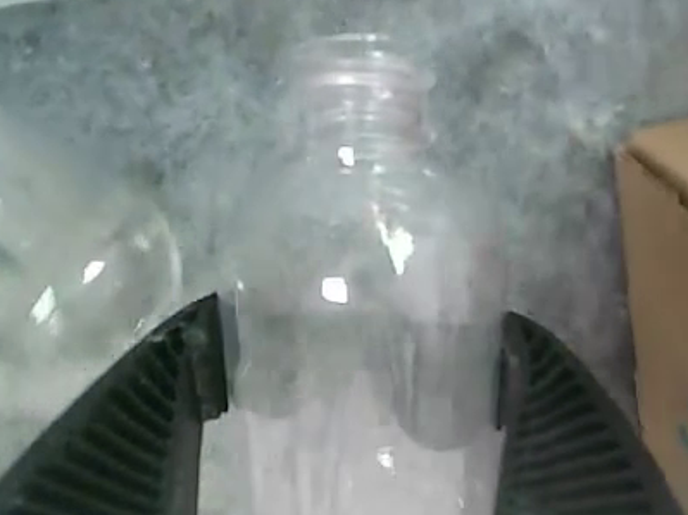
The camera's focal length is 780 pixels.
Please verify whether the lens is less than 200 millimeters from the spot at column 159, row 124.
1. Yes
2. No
1.
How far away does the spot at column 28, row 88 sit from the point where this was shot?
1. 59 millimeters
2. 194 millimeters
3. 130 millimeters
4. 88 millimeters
3.
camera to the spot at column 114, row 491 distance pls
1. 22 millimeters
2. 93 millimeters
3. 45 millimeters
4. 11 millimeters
2.
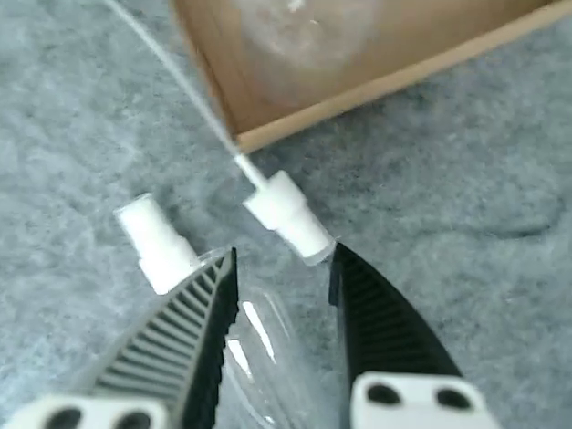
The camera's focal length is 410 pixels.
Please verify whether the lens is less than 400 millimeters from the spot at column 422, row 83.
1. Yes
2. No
1.
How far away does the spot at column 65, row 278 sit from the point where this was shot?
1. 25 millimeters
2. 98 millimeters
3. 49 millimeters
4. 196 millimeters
4.
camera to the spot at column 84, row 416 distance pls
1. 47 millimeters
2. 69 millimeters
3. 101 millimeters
2.
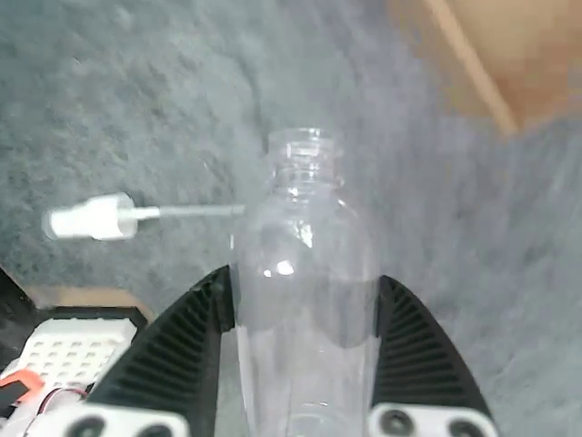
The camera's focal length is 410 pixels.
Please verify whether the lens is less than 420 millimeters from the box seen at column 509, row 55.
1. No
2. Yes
2.
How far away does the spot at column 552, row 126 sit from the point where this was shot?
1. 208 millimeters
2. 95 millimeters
1.
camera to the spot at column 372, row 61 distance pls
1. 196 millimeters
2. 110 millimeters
1.
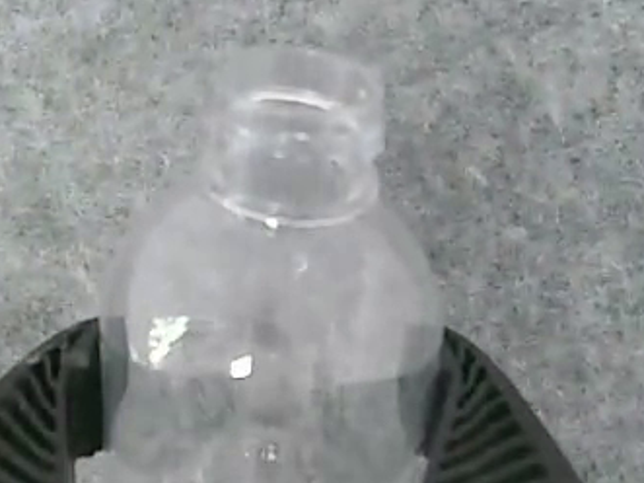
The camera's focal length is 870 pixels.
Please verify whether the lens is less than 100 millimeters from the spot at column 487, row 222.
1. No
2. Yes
1.
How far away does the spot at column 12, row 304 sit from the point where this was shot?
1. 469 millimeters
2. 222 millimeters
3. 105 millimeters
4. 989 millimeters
2.
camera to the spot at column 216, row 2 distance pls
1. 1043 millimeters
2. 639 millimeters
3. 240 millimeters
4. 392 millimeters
3.
